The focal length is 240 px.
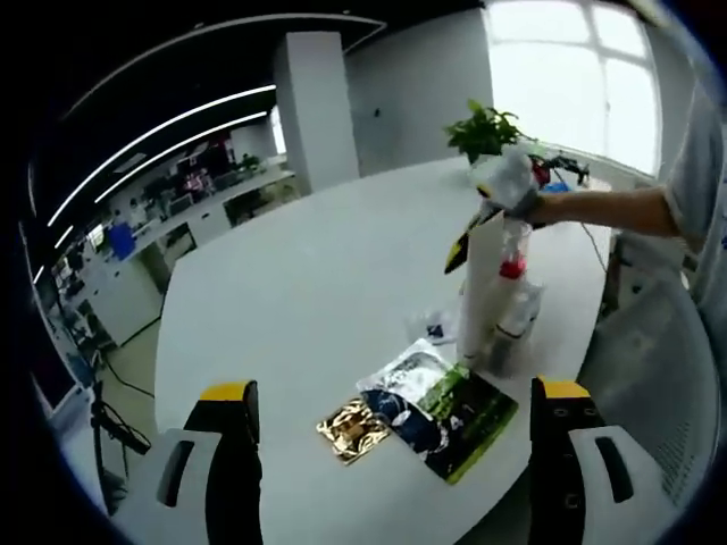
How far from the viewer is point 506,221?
0.219 m

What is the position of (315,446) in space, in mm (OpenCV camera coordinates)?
(-79, 183, 211)

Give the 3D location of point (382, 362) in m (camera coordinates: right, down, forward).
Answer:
(-0.006, 0.106, 0.299)

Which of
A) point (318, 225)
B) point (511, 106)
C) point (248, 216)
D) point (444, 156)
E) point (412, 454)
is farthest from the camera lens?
point (248, 216)

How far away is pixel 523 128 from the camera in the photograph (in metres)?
1.616

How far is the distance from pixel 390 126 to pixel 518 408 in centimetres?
315.6

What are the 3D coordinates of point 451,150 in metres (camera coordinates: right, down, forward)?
(0.711, -1.426, 2.307)

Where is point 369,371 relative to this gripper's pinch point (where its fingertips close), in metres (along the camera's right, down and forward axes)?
(-0.019, 0.065, 0.165)

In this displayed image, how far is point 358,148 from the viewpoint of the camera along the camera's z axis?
10.142 ft

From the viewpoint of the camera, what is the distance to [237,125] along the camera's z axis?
3.586 m

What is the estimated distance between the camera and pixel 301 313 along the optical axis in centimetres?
39.4

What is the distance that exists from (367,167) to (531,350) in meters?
3.437

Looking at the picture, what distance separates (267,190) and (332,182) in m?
0.961

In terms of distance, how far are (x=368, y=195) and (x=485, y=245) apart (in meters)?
0.805

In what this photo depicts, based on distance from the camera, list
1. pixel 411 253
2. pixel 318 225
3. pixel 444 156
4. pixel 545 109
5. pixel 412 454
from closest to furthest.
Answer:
pixel 412 454 < pixel 411 253 < pixel 318 225 < pixel 545 109 < pixel 444 156

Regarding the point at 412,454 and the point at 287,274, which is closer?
the point at 412,454

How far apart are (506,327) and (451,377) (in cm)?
9.5

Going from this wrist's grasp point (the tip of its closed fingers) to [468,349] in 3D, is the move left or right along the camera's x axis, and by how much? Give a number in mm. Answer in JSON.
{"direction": "right", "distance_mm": 91}

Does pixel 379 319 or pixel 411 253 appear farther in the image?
pixel 411 253

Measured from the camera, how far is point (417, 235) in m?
0.573

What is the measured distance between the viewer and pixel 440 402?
0.784 feet

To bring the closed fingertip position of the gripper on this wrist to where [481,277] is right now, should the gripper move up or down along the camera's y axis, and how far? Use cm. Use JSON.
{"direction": "up", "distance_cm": 5.3}

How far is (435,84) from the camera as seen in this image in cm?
190.2

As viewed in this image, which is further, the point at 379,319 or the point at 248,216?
the point at 248,216

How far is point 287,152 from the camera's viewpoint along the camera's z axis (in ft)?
7.970

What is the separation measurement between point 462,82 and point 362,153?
178.9 cm

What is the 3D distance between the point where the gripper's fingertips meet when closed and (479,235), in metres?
0.116
